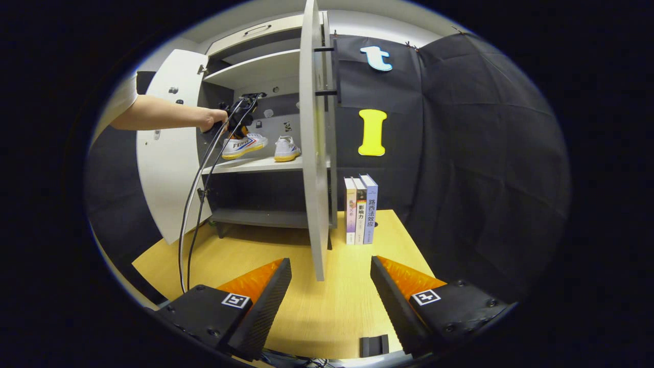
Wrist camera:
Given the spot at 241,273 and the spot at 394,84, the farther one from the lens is the spot at 394,84.
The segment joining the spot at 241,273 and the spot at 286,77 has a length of 912 millimeters.
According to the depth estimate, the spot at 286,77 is 575 millimeters from the camera.
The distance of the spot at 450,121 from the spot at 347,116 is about 559 millimeters.
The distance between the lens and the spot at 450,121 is 577 millimeters.
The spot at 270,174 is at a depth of 760 millimeters.
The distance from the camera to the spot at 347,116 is 772 millimeters.
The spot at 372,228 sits 549 millimeters from the camera.
